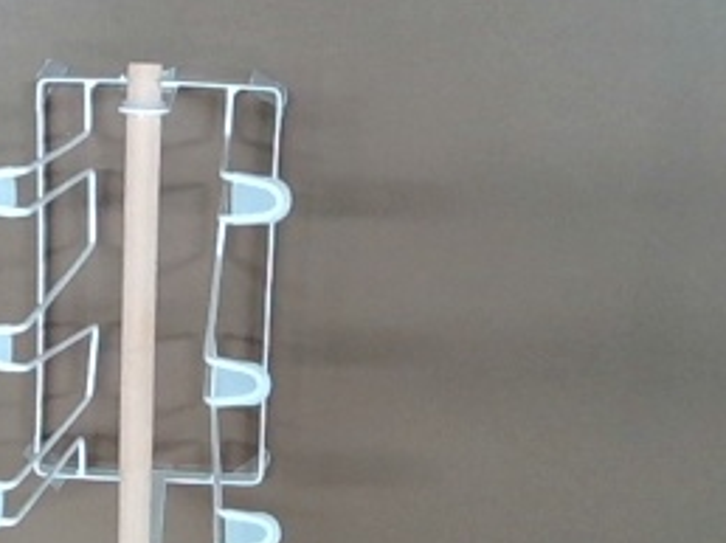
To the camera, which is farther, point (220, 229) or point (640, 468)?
point (640, 468)

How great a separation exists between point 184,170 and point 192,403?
0.135 metres

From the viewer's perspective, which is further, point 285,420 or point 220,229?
point 285,420

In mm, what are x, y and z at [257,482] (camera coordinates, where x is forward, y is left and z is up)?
(636, 63, -123)

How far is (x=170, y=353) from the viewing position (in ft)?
2.019

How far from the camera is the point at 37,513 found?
0.626 metres

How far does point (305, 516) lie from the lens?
64.9cm

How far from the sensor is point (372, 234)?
24.35 inches

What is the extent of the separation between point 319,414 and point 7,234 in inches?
8.13

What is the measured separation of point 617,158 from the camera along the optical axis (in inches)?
24.76

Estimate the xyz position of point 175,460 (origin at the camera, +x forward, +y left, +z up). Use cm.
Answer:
(62.8, 11.0, -11.0)

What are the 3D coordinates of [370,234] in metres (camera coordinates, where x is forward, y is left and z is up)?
(0.618, -0.002, 0.020)

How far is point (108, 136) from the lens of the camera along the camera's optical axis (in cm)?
58.3

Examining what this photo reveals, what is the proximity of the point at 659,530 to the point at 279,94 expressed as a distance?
345 millimetres

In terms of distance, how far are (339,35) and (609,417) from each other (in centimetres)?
27.1

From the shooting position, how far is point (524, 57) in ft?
2.000

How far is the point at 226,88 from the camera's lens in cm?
58.4

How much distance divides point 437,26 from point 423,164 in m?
0.075

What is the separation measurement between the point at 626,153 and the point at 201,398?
10.77 inches

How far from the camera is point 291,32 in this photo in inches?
23.19

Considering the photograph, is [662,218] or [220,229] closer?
[220,229]
